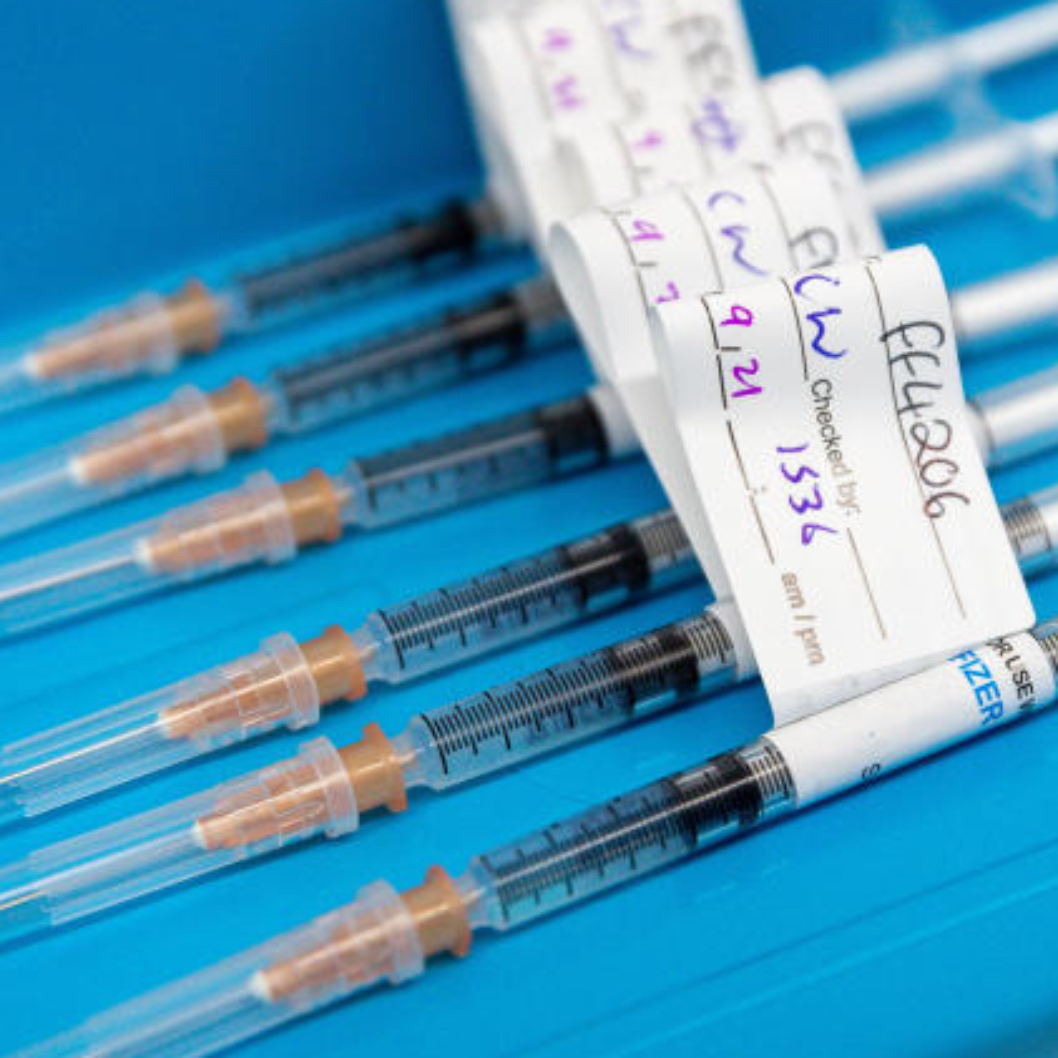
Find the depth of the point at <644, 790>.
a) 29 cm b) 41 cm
a) 29 cm

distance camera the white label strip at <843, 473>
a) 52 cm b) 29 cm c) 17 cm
b) 29 cm

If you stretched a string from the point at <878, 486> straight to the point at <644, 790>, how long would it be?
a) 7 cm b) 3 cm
b) 3 cm

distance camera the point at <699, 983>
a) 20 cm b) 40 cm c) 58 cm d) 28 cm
d) 28 cm

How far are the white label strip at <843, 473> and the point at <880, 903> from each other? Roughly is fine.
4 cm

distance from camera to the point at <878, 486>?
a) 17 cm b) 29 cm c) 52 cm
b) 29 cm

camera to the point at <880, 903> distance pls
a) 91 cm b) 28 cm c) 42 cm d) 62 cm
b) 28 cm

